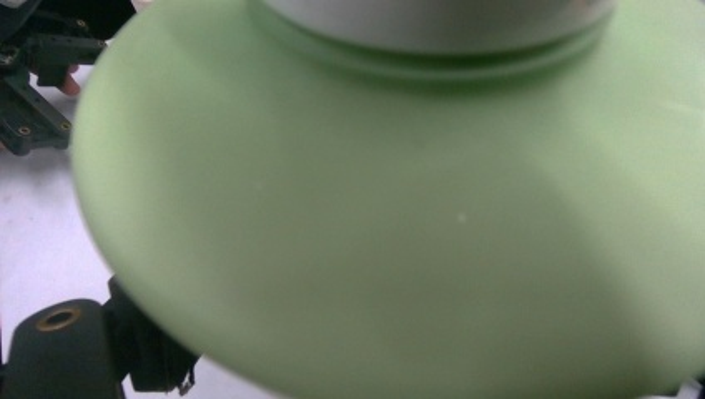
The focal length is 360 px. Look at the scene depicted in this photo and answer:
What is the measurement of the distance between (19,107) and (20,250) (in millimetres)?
95

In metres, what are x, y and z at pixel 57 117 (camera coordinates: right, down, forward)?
(-0.197, -0.055, 0.240)

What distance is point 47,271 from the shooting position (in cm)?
22.9

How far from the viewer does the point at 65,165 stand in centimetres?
28.3

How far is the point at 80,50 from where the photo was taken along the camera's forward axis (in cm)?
28.6

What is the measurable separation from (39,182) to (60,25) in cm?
12.4

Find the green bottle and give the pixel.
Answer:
(416,208)

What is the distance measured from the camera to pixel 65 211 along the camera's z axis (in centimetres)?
25.7

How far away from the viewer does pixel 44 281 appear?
0.741ft

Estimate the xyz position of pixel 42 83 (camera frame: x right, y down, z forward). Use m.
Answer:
(-0.253, -0.094, 0.294)

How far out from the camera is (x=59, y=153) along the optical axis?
291 mm

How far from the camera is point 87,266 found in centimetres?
23.1

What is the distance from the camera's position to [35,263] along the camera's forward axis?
0.233 metres
